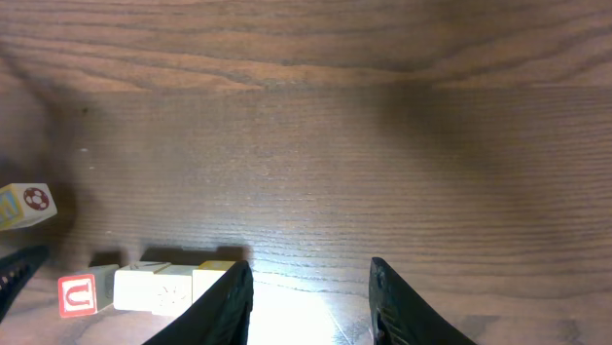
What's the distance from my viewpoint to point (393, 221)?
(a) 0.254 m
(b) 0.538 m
(a) 0.254 m
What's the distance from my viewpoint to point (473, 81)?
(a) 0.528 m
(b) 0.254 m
(b) 0.254 m
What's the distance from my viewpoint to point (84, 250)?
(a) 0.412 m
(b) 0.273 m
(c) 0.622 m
(b) 0.273 m
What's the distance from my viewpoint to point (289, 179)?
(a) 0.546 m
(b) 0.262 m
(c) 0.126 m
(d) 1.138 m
(b) 0.262 m
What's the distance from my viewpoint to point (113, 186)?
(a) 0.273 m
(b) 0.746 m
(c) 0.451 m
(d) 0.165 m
(a) 0.273 m
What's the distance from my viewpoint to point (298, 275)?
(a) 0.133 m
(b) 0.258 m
(b) 0.258 m
